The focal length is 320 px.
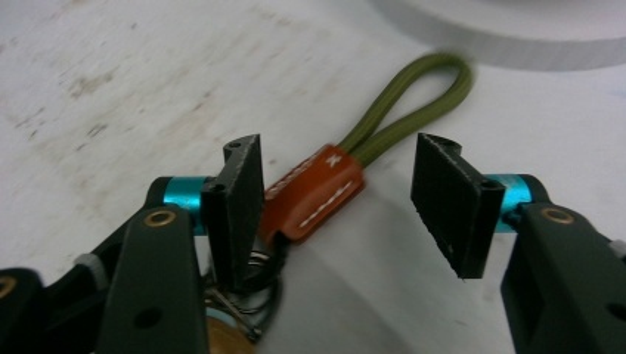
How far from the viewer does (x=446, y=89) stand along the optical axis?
0.13m

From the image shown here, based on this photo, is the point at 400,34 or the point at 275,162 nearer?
the point at 275,162

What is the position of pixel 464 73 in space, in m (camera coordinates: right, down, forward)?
(0.061, -0.042, 0.128)

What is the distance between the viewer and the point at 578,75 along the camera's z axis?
0.13 m

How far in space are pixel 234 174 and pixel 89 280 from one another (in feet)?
0.11

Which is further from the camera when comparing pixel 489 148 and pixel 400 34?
pixel 400 34

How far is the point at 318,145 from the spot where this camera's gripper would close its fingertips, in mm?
23

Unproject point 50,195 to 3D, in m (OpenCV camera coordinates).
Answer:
(-0.104, 0.008, 0.127)

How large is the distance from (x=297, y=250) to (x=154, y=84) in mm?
105

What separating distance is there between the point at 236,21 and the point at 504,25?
0.12 metres

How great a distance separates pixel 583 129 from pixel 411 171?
6.6cm

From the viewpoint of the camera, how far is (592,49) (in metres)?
0.12

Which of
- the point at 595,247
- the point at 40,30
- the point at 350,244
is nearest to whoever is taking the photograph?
the point at 595,247

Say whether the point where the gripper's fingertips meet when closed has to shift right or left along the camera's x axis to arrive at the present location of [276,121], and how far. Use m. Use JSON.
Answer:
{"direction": "left", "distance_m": 0.023}

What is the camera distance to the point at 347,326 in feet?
0.31

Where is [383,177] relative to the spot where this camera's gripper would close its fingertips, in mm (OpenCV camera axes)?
(17, -6, 3)

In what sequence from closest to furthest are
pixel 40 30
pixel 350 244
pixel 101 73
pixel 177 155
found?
pixel 350 244 → pixel 177 155 → pixel 101 73 → pixel 40 30

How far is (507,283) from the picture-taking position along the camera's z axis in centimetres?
7.3

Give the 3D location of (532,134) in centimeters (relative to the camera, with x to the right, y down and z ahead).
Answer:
(8.1, -1.5, 11.8)

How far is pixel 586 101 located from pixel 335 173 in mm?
102

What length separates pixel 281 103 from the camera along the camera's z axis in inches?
5.35

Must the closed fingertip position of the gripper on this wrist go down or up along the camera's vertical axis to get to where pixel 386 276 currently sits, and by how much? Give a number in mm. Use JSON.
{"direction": "down", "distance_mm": 25}

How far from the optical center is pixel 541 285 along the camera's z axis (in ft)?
0.20

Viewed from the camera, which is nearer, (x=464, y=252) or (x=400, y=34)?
(x=464, y=252)

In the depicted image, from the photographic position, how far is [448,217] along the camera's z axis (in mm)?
81

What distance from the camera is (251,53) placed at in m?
0.15

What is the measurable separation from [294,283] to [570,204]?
0.308 ft
